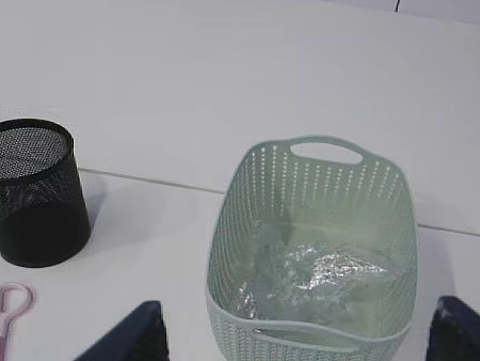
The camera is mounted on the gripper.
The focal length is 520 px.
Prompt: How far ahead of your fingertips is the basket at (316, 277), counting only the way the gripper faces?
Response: 27.0cm

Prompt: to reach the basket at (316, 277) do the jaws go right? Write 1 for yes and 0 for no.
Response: 1

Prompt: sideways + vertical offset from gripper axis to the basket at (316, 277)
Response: 2.1cm right, 16.2cm down

